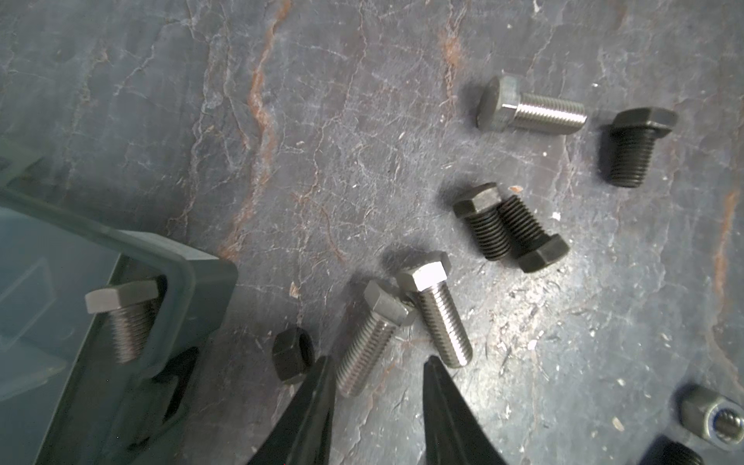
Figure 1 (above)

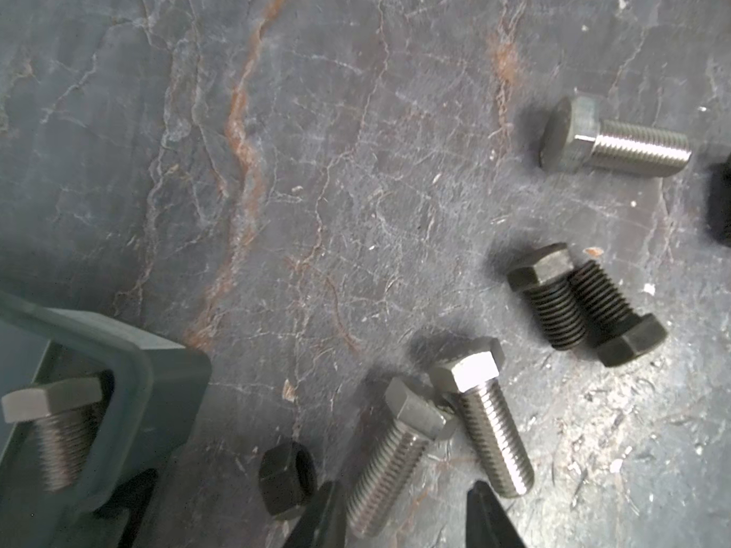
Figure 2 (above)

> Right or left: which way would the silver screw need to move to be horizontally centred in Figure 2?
right
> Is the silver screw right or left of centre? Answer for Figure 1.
left
